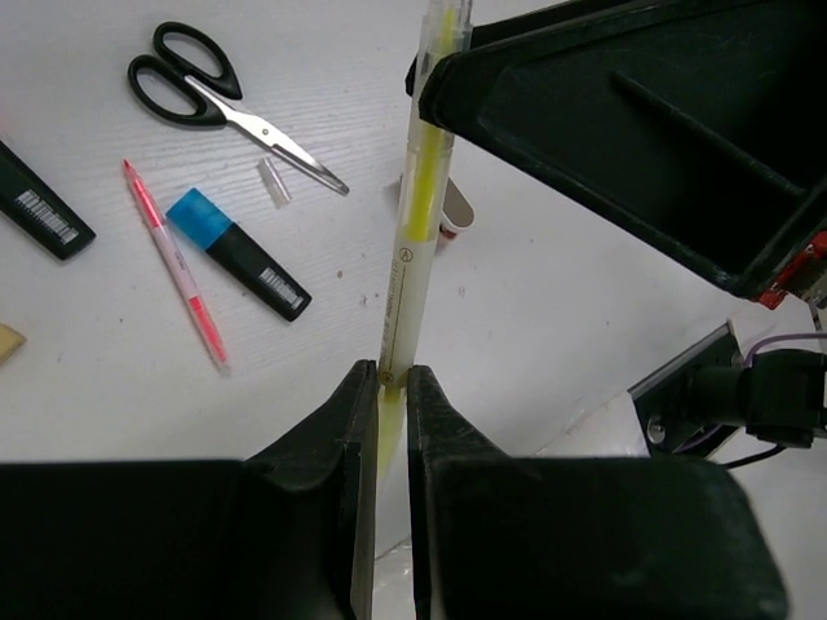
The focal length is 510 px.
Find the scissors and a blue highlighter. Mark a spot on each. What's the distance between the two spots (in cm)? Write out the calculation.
Scissors: pixel (208, 91), depth ≈ 33.1 cm
Blue highlighter: pixel (194, 213), depth ≈ 31.4 cm
Gap across the image ≈ 8.5 cm
Depth gap = 33.1 − 31.4 = 1.7 cm
Total distance = √(gap across the image² + depth gap²) = √(8.5² + 1.7²) = 8.7 cm
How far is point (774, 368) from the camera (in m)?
0.465
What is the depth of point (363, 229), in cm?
38.7
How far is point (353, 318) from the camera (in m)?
0.378
